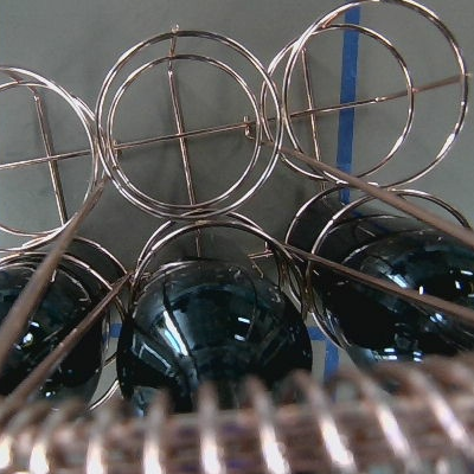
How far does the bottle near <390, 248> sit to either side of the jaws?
7.3 centimetres to the right, roughly.

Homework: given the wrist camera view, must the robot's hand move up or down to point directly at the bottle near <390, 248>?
Go up to aim at the bottle near <390, 248>.

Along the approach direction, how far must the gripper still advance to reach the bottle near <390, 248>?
6.8 centimetres in the pointing direction.

